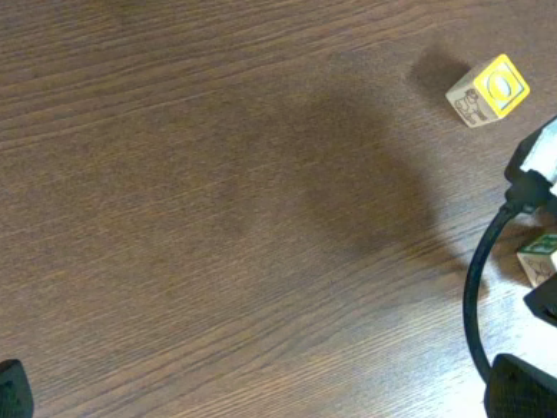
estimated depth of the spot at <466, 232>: 31.9 centimetres
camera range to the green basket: no green basket in view
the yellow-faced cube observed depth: 29.2 centimetres
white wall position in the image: not in the image
